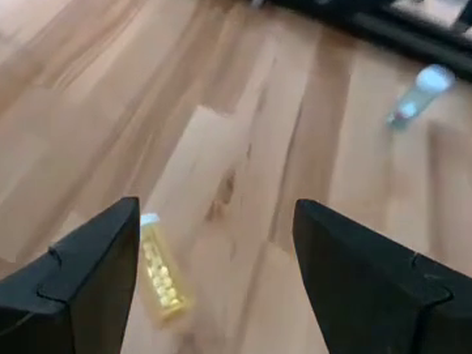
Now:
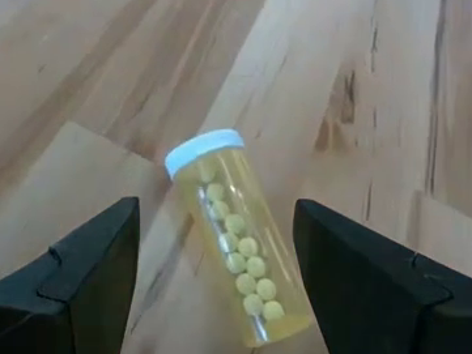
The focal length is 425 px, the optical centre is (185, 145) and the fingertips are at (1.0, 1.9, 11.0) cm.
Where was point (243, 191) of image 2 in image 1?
[158, 246]
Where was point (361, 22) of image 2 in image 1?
[241, 140]
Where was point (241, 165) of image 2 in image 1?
[158, 233]
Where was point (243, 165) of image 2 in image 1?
[160, 233]
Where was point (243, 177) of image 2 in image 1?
[160, 240]
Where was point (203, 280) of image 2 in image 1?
[141, 292]
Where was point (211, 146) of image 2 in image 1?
[145, 222]
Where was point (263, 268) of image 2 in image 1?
[170, 283]
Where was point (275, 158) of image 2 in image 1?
[180, 227]
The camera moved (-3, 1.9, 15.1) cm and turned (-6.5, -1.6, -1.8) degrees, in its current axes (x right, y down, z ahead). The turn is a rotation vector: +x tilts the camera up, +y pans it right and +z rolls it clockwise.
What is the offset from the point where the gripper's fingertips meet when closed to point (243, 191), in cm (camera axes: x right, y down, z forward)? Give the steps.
Match in image 1: (158, 246)
Lens distortion: small
Corrected for the turn = (158, 246) rotated by (6.5, 1.6, 1.8) degrees = (168, 195)
Shift in x = 168 - 243 = -75 px
Pixels from centre = 168 - 185 = -17 px
Depth = (focal length × move right - pixels from centre × move ahead) / shift = (425 × (-3) - (-17) × 15.1) / (-75) = (-1275 - (-256.7)) / (-75) = -1018.3 / (-75) = 13.6 cm
Right of the camera = (x - centre x) × depth / focal length = (243 - 185) × 13.6 / 425 = 1.9 cm
Down from the camera = (y - centre y) × depth / focal length = (191 - 145) × 13.6 / 425 = 1.5 cm
Offset = (right, down, depth) - fingertips = (1.9, 1.5, 13.6) - (1.0, 1.9, 11.0) = (0.9, -0.4, 2.6) cm
If I closed now, would that point be between the fingertips? no
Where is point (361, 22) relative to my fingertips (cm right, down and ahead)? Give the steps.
Match in image 1: (241, 140)
Lens distortion: small
Corrected for the turn = (241, 140) rotated by (6.5, 1.6, 1.8) degrees = (255, 93)
Shift in x = 255 - 361 = -106 px
Pixels from centre = 255 - 185 = 70 px
Depth = (focal length × move right - pixels from centre × move ahead) / shift = (425 × (-3) - 70 × 15.1) / (-106) = (-1275 - 1057) / (-106) = -2332 / (-106) = 22.0 cm
Right of the camera = (x - centre x) × depth / focal length = (361 - 185) × 22.0 / 425 = 9.1 cm
Down from the camera = (y - centre y) × depth / focal length = (22 - 145) × 22.0 / 425 = -6.4 cm
Offset = (right, down, depth) - fingertips = (9.1, -6.4, 22.0) - (1.0, 1.9, 11.0) = (8.1, -8.3, 11.0) cm
If I closed now, would that point be between the fingertips? no
